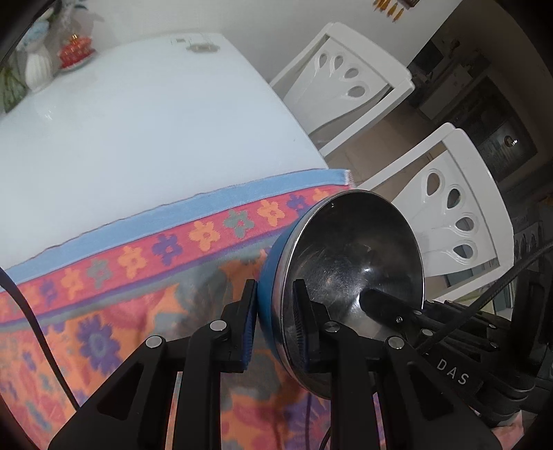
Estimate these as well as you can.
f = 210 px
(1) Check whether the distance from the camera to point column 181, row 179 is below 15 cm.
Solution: no
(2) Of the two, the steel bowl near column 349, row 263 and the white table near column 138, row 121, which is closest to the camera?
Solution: the steel bowl
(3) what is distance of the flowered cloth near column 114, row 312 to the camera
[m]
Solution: 0.138 m
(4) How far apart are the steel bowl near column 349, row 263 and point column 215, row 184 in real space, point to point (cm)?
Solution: 16.2 cm
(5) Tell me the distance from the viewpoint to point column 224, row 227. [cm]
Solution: 20.4 cm
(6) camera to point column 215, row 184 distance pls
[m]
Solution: 0.227 m
